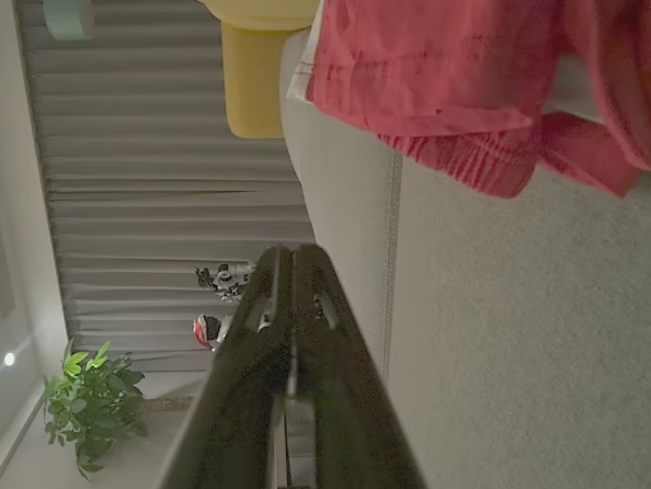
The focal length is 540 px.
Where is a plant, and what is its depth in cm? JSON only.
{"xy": [91, 397], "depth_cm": 357.6}
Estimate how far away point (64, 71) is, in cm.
373.5
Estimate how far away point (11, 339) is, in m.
4.075
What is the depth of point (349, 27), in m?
0.203
